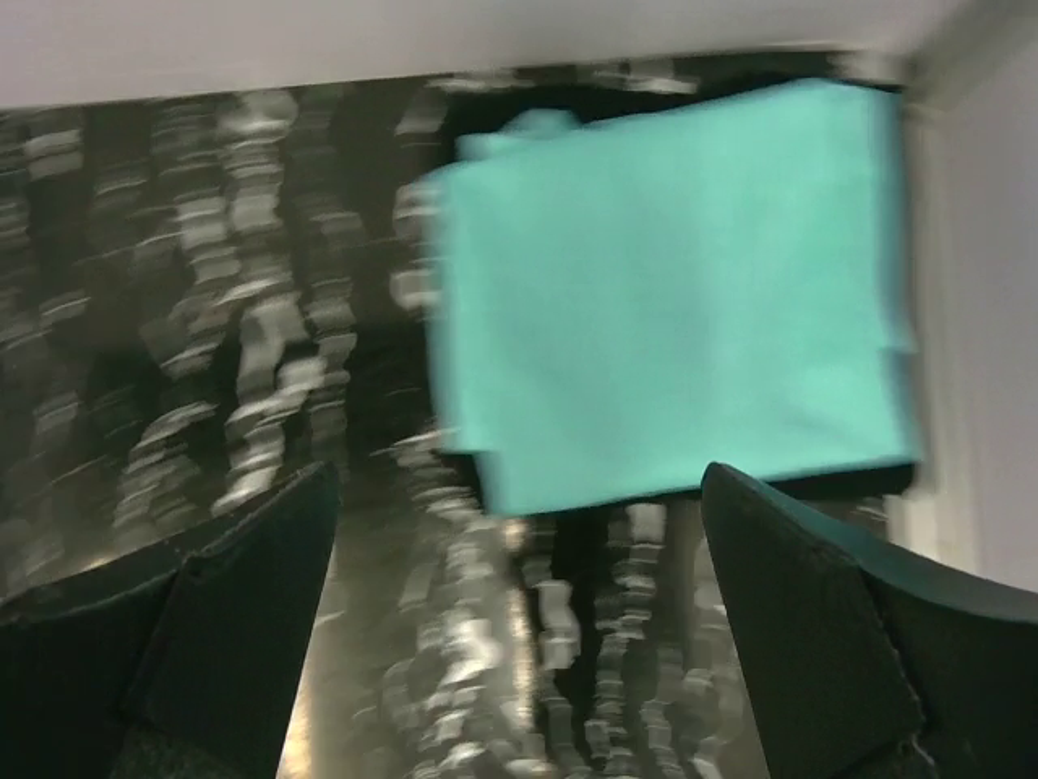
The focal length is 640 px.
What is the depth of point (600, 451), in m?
0.354
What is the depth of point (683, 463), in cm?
35.0
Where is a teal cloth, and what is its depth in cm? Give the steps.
Pixel: (669, 284)
Edge pixels: (432, 330), (900, 265)
Size in the image = sqrt((900 - 432)^2 + (330 - 265)^2) = 472 px
Physical size ≈ 27.3 cm
Depth = focal length * physical size / size in the image = 640 * 27.3 / 472 = 37.0 cm
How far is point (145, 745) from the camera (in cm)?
7.5
